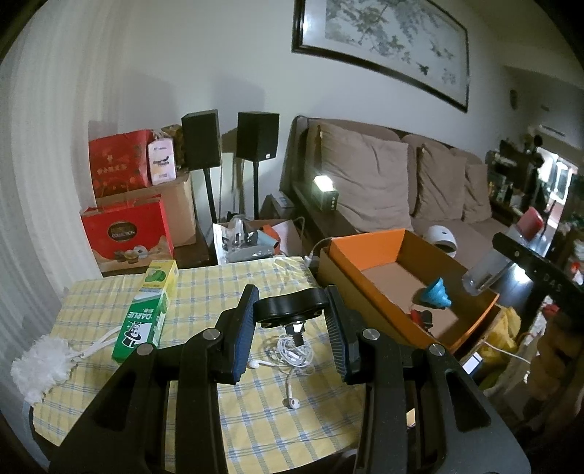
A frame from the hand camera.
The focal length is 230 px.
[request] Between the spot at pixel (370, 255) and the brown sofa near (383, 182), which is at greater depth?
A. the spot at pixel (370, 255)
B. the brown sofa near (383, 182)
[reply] B
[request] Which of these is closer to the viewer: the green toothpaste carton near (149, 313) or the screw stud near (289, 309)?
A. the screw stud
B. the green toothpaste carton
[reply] A
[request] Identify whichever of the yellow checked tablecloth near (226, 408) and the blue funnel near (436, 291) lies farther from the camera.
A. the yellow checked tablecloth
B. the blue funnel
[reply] B
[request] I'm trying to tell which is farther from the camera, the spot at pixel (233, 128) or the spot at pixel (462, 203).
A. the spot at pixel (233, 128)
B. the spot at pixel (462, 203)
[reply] B
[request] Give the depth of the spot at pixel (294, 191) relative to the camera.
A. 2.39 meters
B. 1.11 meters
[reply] B
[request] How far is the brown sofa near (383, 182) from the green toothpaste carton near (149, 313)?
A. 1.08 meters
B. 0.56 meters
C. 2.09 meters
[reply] A
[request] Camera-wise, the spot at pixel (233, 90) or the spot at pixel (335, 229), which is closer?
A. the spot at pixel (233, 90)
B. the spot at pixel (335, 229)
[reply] B
